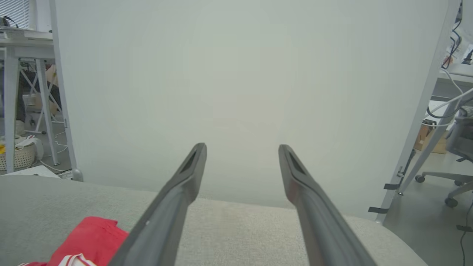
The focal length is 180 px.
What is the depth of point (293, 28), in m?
0.462
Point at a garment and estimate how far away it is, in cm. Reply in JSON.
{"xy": [88, 238], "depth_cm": 25.1}
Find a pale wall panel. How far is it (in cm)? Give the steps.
Pixel: (237, 92)
Edges: (68, 110), (424, 110)
Apparent size = 424 - 68 = 356 px
Actual size: about 112.3 cm
Depth = focal length * actual size / apparent size = 180 * 112.3 / 356 = 56.8 cm
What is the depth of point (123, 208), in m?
0.363
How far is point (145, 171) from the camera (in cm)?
64.7
